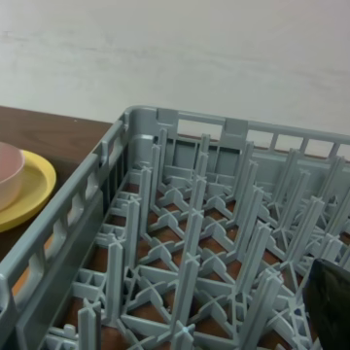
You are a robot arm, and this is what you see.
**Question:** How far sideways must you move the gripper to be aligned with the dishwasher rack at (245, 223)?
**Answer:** right: 99 millimeters

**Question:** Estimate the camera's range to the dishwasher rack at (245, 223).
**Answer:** 313 millimeters

